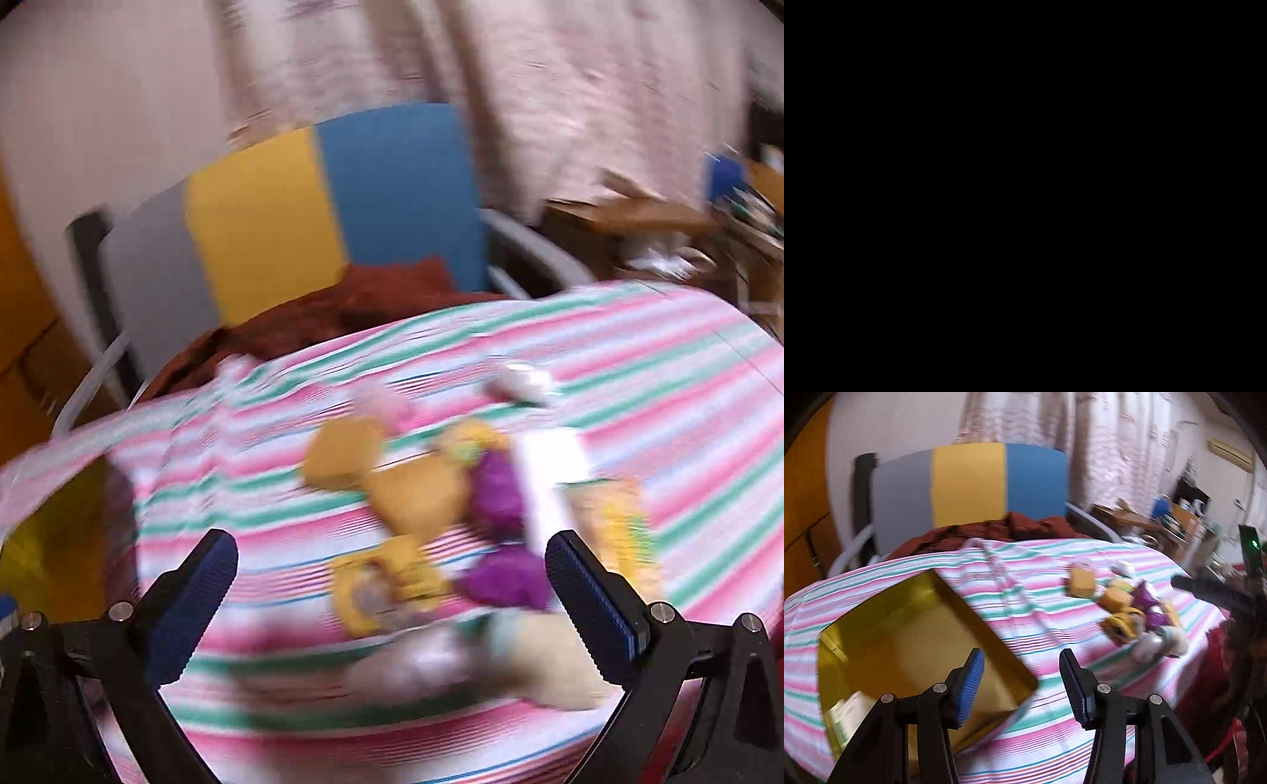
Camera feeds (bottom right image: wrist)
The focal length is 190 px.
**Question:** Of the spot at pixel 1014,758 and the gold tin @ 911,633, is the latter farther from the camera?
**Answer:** Yes.

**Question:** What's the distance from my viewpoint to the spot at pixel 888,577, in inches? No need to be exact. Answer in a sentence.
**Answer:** The spot at pixel 888,577 sits 14in from the camera.

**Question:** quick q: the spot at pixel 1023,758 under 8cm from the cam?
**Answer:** No.

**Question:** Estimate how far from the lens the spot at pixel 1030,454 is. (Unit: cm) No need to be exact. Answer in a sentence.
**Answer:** The estimated depth of the spot at pixel 1030,454 from the camera is 77cm.

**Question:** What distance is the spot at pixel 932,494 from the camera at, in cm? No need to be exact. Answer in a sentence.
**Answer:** Seen from the camera, the spot at pixel 932,494 lies at a depth of 74cm.

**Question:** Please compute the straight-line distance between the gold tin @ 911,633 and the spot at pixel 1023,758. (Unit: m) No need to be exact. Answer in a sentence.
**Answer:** The real-world distance between the gold tin @ 911,633 and the spot at pixel 1023,758 is approximately 0.25m.

